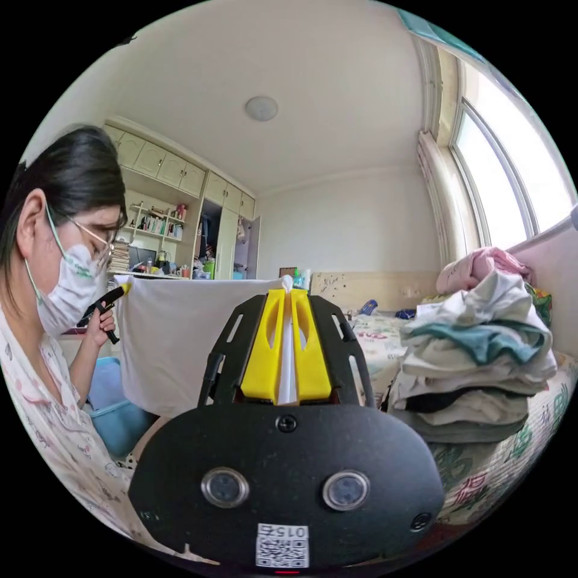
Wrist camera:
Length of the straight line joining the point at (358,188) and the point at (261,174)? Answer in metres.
Approximately 2.62 metres.

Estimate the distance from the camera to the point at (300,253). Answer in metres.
Approximately 4.19 metres.

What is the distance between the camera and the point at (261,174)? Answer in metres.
Approximately 4.01 metres.

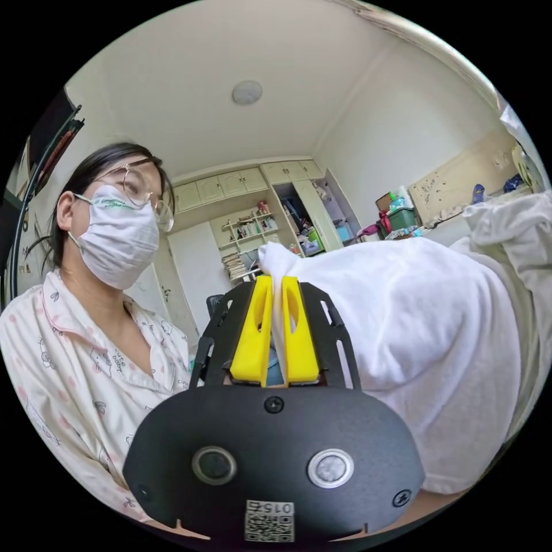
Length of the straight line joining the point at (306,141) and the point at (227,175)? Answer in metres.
Approximately 2.49 metres.

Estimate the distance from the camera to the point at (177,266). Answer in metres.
Approximately 4.16 metres.

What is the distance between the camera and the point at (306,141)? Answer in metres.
Approximately 3.61 metres.

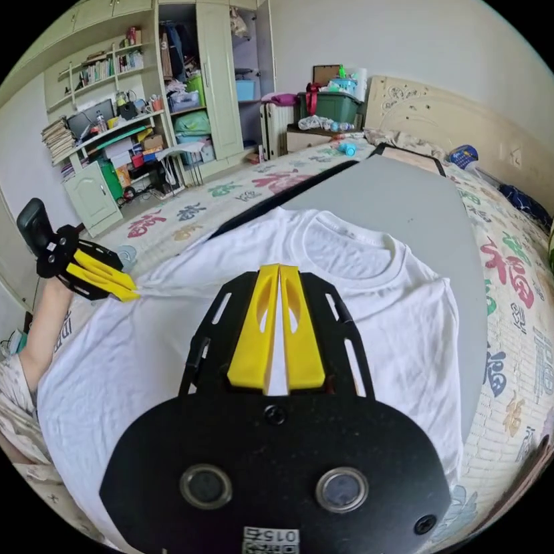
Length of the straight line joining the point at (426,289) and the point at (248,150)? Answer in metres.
Approximately 3.86 metres.

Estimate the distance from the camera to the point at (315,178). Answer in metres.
Approximately 0.75 metres.

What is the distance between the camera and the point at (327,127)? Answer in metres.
Approximately 1.71 metres.

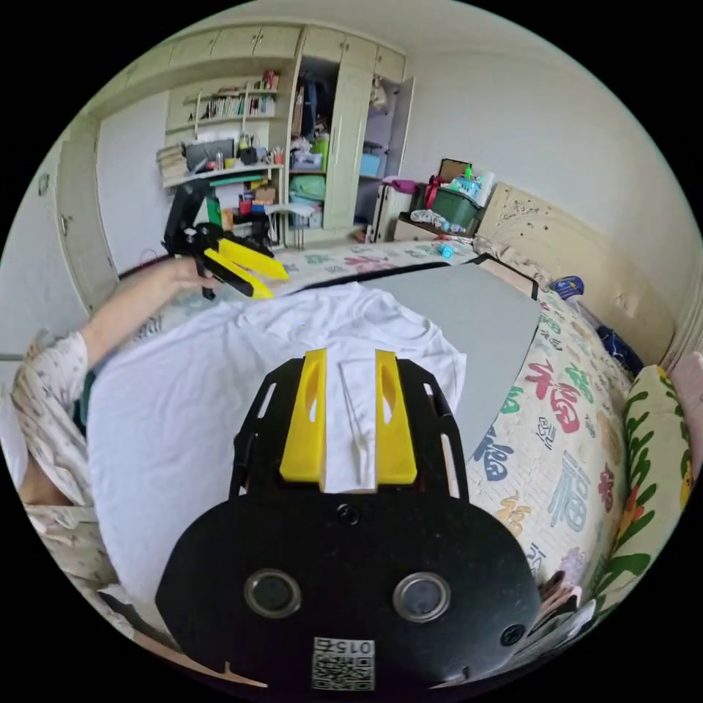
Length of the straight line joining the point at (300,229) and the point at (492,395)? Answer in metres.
Approximately 3.51 metres.

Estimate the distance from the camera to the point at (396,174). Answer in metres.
Approximately 2.62 metres.

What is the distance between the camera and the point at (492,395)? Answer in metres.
Approximately 0.46 metres.

